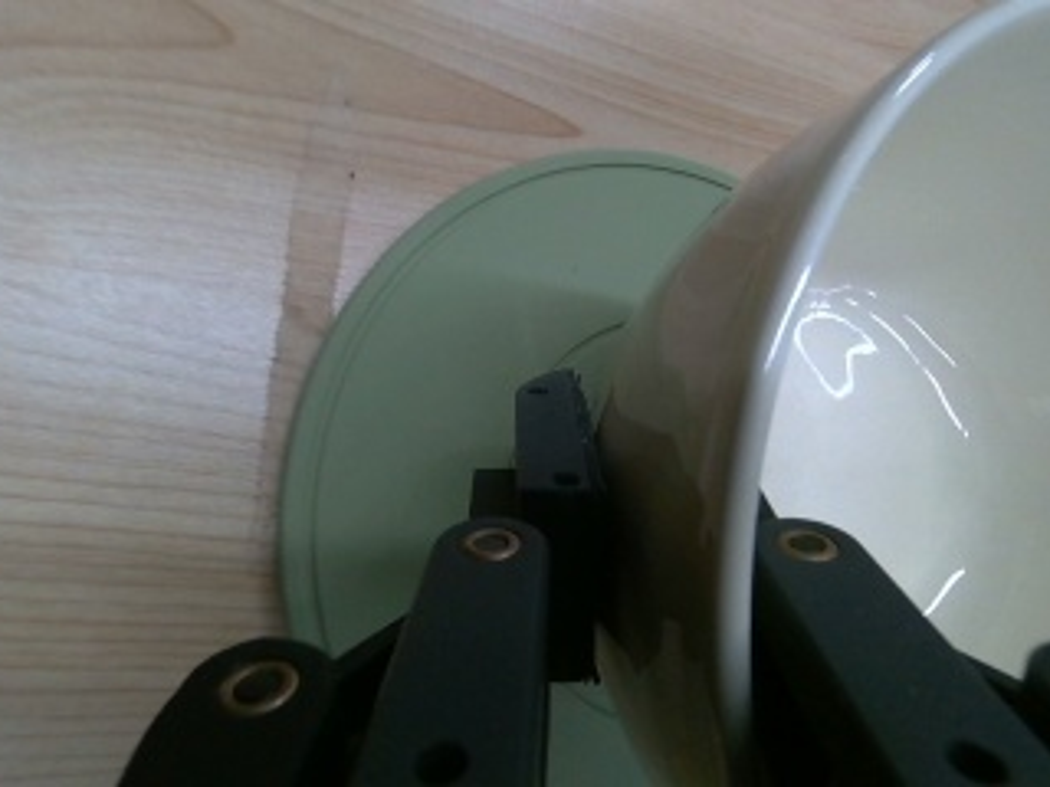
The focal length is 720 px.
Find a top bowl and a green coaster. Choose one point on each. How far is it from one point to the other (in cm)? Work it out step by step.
Top bowl: at (930, 355), depth ≈ 16.7 cm
Green coaster: at (500, 296), depth ≈ 14.1 cm
Gap in the image plane ≈ 10.0 cm
Depth gap = 16.7 - 14.1 = 2.6 cm
Total distance = sqrt(gap in the image plane^2 + depth gap^2) = sqrt(10.0^2 + 2.6^2) = 10.3 cm
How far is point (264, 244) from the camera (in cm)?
12.9
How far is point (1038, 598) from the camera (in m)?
0.166
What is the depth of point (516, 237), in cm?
14.4
